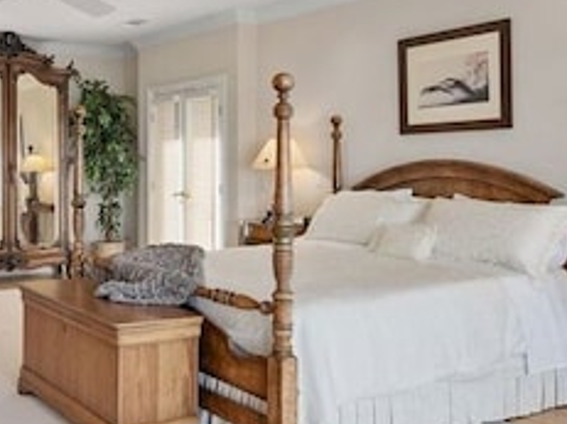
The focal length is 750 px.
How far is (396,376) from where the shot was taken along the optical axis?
346 cm

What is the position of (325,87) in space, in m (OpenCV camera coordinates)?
(0.29, -0.99, 6.06)

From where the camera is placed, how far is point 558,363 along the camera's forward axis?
4217mm

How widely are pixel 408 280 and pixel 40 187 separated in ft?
15.5

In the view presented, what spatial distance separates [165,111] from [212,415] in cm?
461

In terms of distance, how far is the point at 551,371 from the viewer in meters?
4.25

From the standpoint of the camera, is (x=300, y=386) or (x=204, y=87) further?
(x=204, y=87)

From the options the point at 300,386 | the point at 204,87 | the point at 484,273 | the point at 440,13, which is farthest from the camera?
the point at 204,87

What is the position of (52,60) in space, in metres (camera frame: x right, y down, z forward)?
(-2.38, -1.58, 7.37)

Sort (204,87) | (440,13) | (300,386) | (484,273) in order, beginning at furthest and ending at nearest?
1. (204,87)
2. (440,13)
3. (484,273)
4. (300,386)

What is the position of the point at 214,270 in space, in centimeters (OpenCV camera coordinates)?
(-38, 31, 403)

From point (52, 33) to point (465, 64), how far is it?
13.3 ft

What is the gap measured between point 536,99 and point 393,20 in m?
1.21

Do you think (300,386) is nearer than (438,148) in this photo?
Yes

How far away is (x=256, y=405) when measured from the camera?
322 centimetres

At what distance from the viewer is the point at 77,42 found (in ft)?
25.4

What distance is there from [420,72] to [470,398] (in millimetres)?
2351

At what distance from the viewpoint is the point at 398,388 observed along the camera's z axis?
3475 mm

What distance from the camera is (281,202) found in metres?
3.09

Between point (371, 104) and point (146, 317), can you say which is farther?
point (371, 104)

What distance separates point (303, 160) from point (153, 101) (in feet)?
7.07

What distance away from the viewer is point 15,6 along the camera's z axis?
5785 mm

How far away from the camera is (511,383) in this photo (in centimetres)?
408
